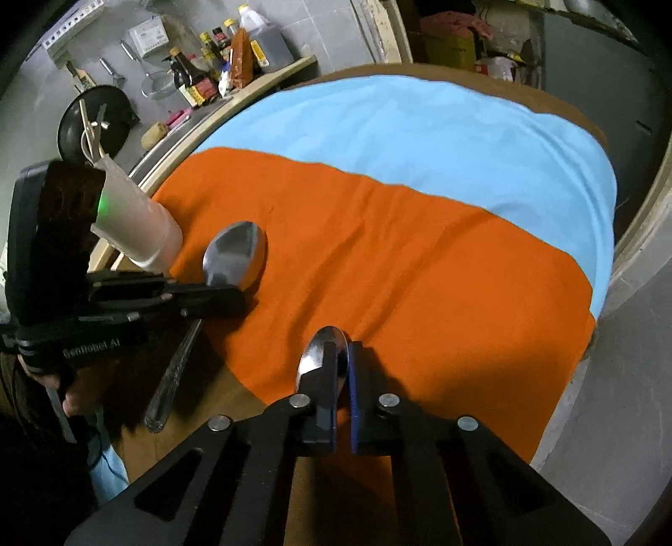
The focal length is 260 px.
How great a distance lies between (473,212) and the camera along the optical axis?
13.0 cm

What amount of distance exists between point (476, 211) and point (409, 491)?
0.139m

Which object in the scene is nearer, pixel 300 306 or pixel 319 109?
pixel 300 306

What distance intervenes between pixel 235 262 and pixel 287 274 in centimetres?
3.7

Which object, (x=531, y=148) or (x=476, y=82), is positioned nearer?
(x=531, y=148)

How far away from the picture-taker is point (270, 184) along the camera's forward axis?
20.4 cm

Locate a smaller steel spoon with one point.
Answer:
(319,355)

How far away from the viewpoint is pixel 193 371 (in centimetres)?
14.4

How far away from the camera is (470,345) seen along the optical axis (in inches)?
4.10

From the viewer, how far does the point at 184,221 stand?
238 millimetres

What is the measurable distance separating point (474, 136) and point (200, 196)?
269 millimetres

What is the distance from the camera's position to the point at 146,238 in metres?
0.196

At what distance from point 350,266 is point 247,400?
0.095m

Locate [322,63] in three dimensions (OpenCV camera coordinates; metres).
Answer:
(-0.041, -0.607, 0.518)

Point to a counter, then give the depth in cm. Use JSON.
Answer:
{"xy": [252, 90], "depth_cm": 46.9}

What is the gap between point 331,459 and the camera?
0.326ft

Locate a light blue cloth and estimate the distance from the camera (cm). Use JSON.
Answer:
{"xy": [420, 130], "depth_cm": 16.8}

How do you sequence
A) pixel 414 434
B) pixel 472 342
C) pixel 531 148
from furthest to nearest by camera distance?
1. pixel 531 148
2. pixel 472 342
3. pixel 414 434

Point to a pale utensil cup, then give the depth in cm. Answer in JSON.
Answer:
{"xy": [135, 219], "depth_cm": 18.2}

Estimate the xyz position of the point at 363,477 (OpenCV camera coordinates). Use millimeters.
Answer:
(11, 87, 91)

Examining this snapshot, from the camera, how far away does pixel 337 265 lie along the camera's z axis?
149mm
